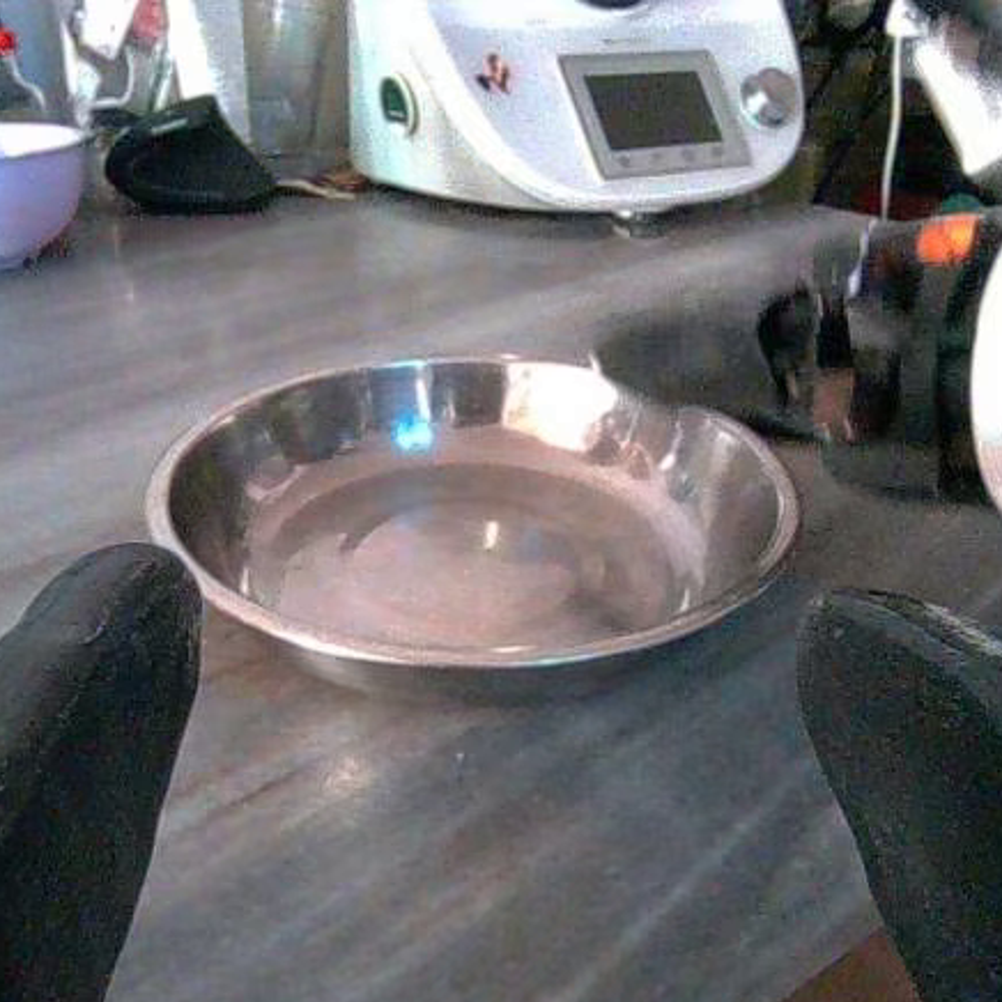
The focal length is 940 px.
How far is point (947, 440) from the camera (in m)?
0.181
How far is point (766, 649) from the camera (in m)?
0.207
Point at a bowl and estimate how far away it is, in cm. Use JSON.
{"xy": [502, 527], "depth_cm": 25.2}
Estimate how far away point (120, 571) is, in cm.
9.0
